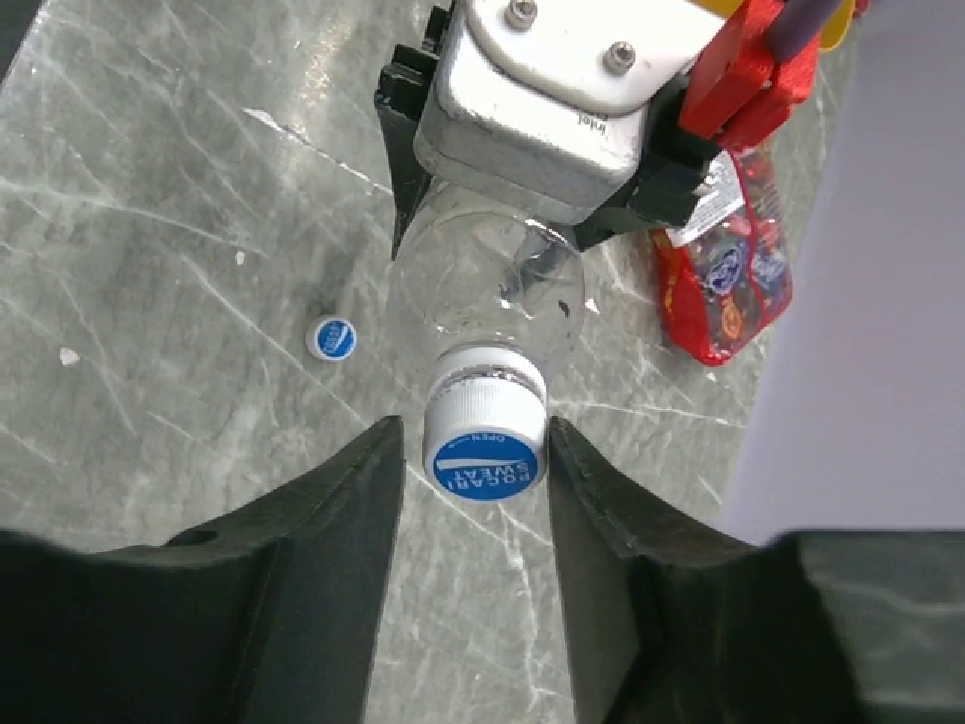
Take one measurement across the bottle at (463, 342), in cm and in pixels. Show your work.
Real size ≈ 5.2 cm
Endpoints: (388, 324), (560, 367)
Apparent size = sqrt((560 - 388)^2 + (367 - 324)^2) = 177 px
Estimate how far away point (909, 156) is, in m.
0.659
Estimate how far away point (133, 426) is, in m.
0.340
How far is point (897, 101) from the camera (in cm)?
69.4
